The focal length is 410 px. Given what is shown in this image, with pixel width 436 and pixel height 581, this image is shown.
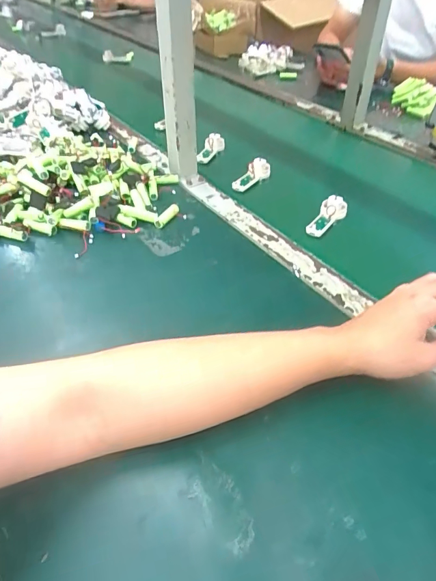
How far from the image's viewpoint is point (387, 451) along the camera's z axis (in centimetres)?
35.1

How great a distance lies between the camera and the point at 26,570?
11.02 inches

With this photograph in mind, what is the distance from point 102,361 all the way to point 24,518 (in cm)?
12.3

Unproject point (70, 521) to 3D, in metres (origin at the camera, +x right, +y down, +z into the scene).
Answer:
(-0.110, 0.172, 0.302)

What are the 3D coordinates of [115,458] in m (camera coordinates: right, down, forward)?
(-0.084, 0.138, 0.335)

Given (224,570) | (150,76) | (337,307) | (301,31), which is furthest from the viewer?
(301,31)

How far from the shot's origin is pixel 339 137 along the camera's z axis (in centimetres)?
95.5

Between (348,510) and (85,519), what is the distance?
202 millimetres

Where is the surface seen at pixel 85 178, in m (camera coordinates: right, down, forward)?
(-0.207, -0.176, 0.639)

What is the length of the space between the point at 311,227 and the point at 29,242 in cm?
40.6

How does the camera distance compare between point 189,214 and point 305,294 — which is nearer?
point 305,294

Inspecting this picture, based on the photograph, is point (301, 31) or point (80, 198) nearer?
point (80, 198)

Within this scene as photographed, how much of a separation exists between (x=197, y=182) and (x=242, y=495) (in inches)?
20.57

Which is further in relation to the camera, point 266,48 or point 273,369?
point 266,48

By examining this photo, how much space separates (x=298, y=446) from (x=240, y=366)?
84 millimetres

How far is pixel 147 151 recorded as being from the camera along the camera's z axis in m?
0.806

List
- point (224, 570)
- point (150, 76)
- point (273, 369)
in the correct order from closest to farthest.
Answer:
point (224, 570), point (273, 369), point (150, 76)

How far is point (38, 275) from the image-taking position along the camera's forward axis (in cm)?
54.0

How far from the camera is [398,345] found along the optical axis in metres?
0.370

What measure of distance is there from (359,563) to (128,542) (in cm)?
16.9

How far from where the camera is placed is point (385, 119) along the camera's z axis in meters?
1.033

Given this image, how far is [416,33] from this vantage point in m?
1.406

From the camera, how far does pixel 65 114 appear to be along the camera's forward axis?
2.787 feet
